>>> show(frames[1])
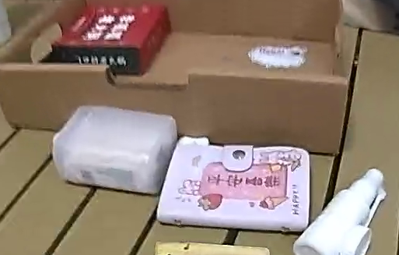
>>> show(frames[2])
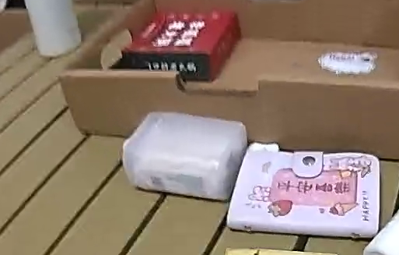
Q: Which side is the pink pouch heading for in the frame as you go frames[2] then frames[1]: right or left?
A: Left.
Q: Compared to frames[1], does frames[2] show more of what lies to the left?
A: Yes.
